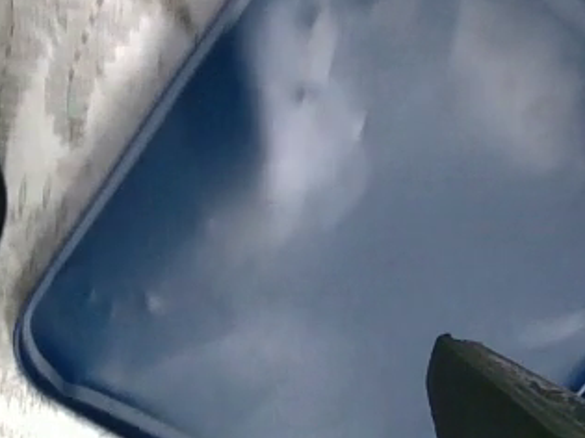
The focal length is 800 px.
> i need the depth for the spot at (498,249)
Use centimetres.
26.4
> Please report the distance between the lens and the spot at (125,166). Use centimetres.
22.5
> Estimate how far from the lens the spot at (390,273) is. Use centimetres.
25.8
> Depth reading at the spot at (532,104) in centimetres?
24.9
> Give the depth of the spot at (400,212) relative to the camera. Use centimetres.
25.1
> What's the distance to the spot at (416,136) from the camera position in centimetres?
24.4
> Compute the depth of the spot at (188,411) in camera coordinates. Use centimetres.
25.8
